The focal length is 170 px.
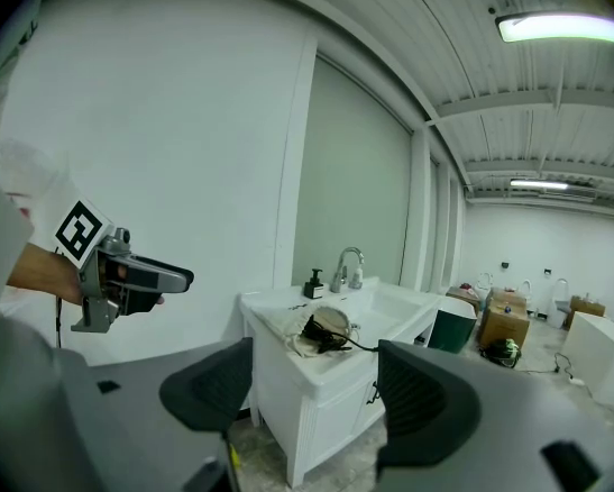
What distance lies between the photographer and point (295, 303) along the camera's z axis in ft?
2.418

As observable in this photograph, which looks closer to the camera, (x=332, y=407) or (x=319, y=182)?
(x=332, y=407)

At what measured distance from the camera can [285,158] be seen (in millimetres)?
757

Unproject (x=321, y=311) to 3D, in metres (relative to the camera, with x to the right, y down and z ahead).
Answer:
(0.044, 0.198, 0.486)

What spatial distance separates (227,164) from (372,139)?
1324 mm

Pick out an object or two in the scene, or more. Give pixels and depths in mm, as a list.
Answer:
- dryer (324, 330): 422 mm
- bag (305, 340): 446 mm

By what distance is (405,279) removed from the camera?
1814 millimetres

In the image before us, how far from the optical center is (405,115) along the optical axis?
1.563 m

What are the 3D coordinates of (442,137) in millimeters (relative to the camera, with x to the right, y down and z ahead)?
(1978, -1642, 1876)

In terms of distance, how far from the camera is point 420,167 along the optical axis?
1.758 m

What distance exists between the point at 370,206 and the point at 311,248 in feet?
2.311

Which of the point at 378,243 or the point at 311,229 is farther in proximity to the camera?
the point at 378,243

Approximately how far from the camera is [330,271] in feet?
3.807

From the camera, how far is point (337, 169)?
44.75 inches

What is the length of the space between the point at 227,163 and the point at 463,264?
5.202m

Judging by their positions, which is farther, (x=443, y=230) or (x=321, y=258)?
(x=443, y=230)

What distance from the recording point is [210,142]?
22.84 inches

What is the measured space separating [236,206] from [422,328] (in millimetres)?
1056
